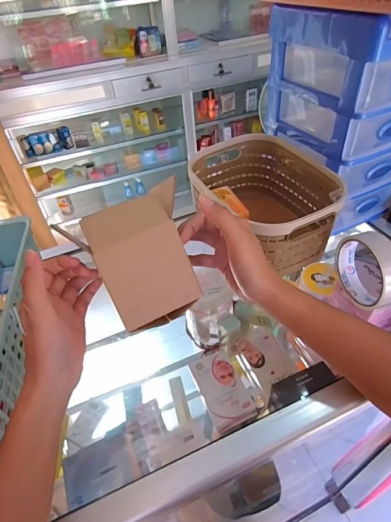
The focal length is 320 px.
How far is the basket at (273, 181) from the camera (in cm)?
48.4
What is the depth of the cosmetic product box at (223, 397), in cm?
55.8
